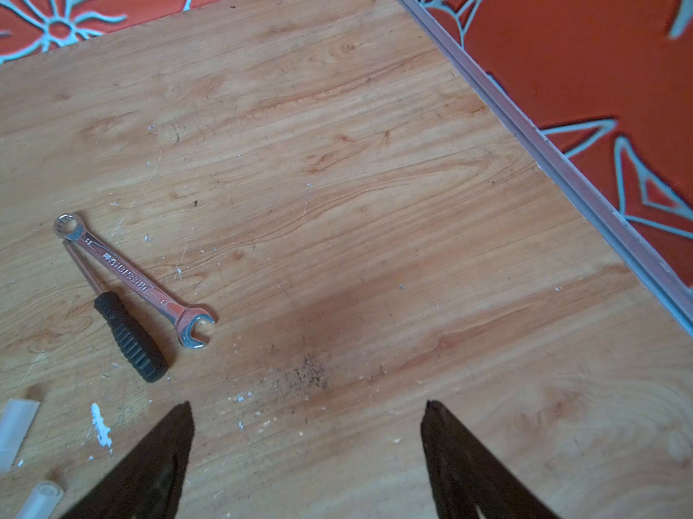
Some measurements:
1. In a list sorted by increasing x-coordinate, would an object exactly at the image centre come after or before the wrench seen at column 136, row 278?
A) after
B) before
A
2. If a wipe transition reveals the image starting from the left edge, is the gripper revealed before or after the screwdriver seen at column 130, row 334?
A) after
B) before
A
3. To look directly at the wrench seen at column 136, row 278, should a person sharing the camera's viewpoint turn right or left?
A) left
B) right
A
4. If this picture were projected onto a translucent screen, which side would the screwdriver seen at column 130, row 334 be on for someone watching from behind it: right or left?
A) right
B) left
A
